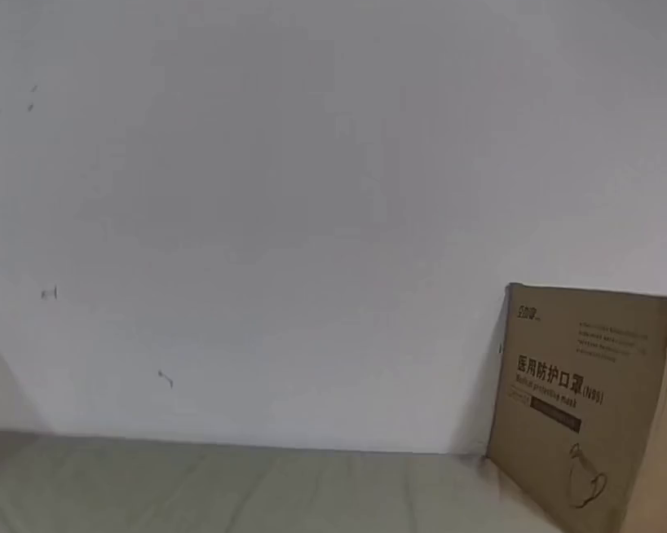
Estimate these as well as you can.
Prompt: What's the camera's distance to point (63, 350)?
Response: Point (63, 350) sits about 108.8cm away.

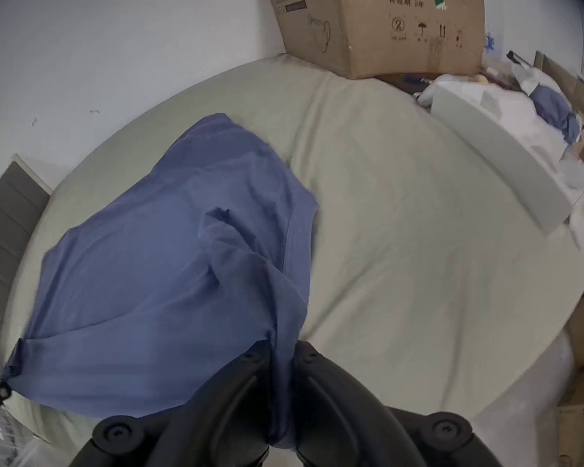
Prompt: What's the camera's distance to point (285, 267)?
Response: Point (285, 267) sits about 18.3cm away.

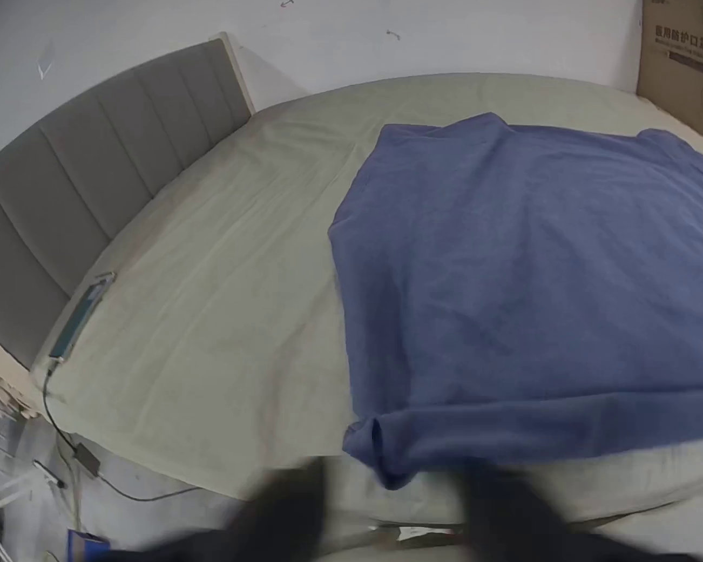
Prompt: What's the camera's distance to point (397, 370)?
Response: Point (397, 370) sits about 16.9cm away.

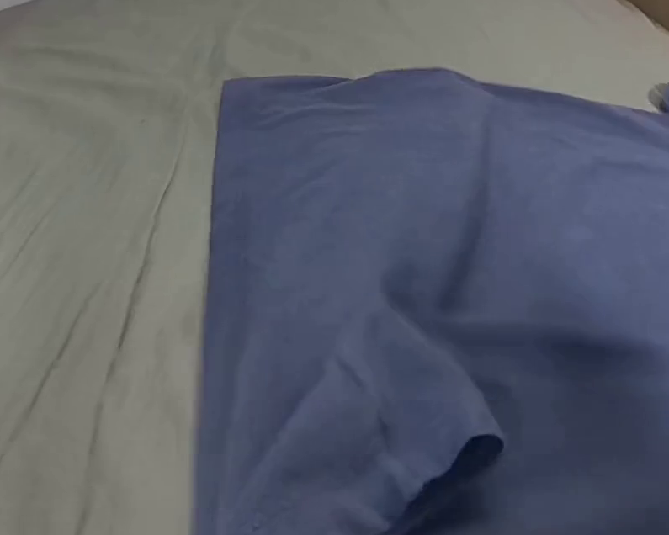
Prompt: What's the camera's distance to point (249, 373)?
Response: Point (249, 373) sits about 18.9cm away.

